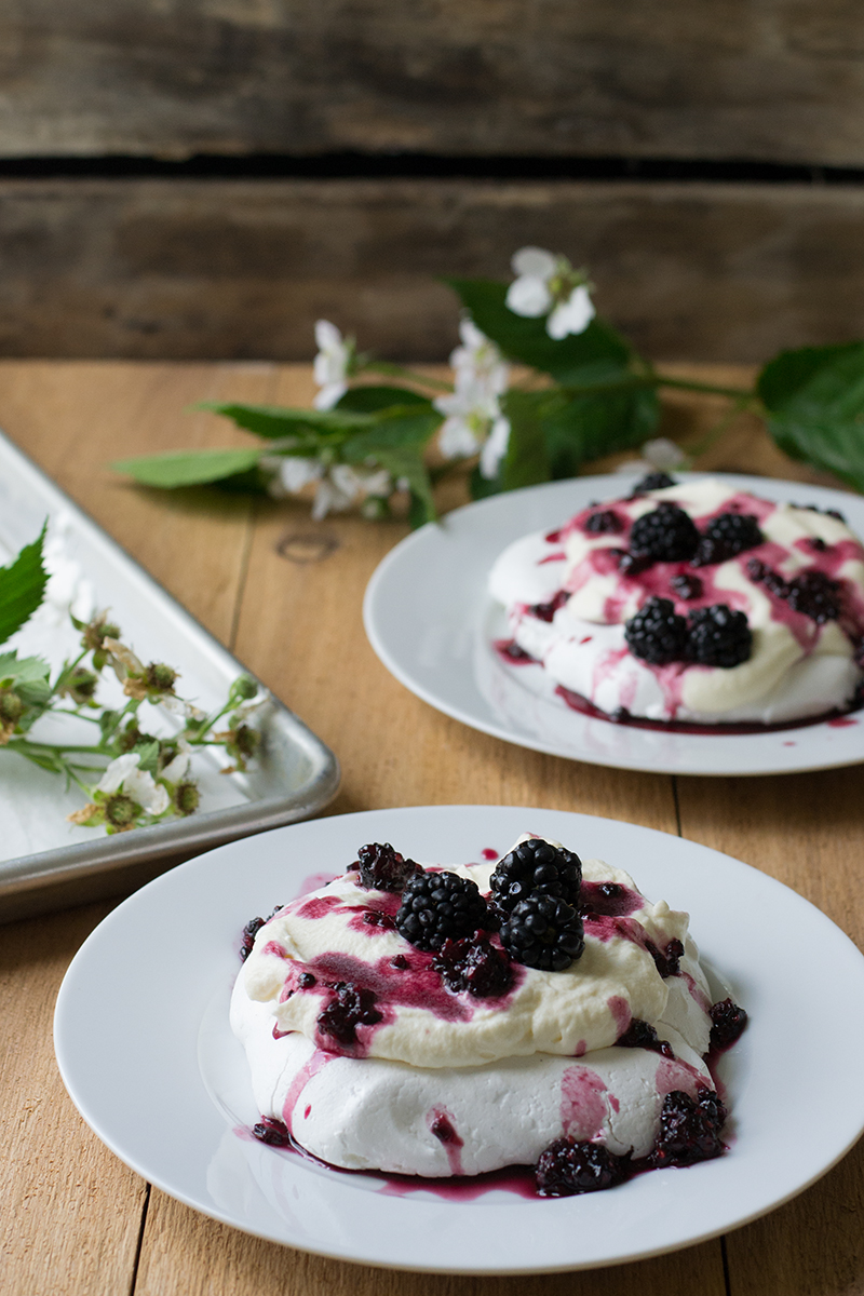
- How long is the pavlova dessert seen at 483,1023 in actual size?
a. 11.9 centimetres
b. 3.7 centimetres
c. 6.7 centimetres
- a
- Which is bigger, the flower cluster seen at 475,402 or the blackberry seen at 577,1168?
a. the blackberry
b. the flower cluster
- b
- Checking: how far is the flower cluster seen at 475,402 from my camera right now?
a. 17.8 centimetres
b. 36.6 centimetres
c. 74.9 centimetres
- c
